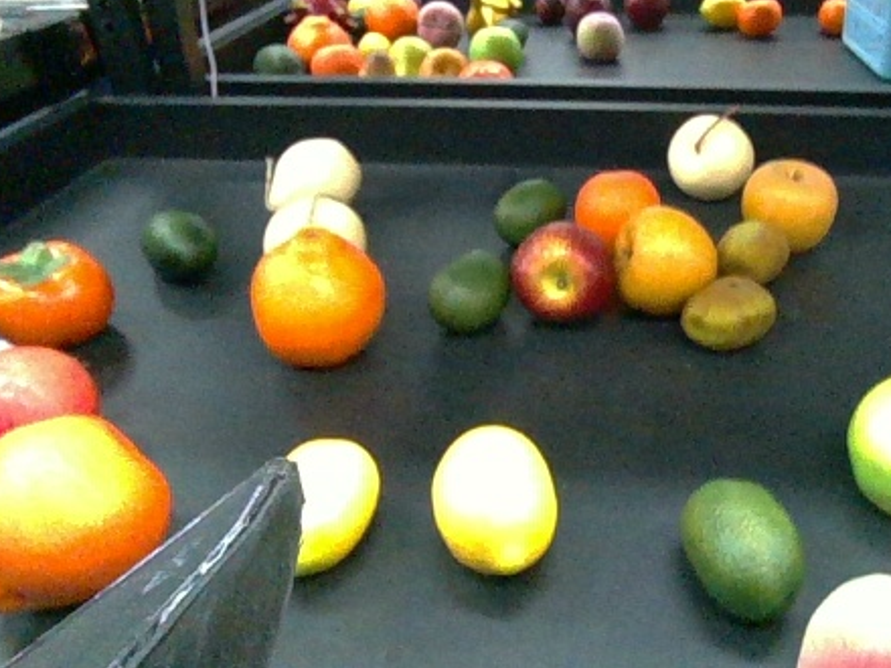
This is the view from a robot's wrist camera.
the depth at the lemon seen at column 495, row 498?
0.427 m
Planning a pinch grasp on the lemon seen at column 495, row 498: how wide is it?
0.069 m
